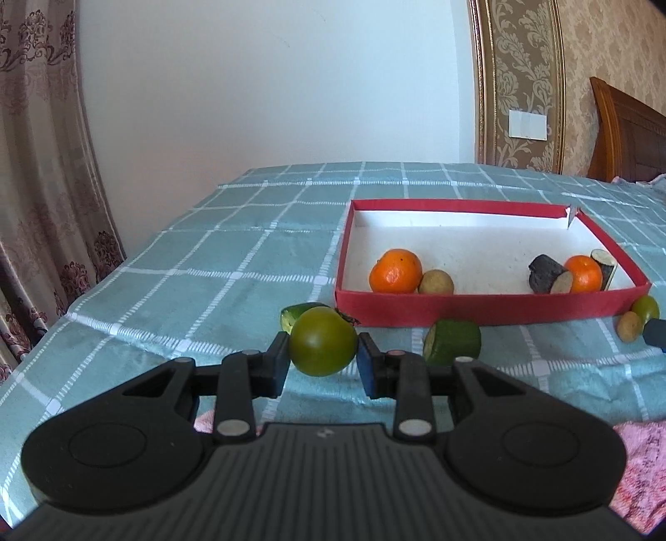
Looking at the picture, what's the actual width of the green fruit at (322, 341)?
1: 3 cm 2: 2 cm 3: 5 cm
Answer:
1
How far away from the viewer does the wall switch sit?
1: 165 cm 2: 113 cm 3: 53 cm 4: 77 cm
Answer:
4
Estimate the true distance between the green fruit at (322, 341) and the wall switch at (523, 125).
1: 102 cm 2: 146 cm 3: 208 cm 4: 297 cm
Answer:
1
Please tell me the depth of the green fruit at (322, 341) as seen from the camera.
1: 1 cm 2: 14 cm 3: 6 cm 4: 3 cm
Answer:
2
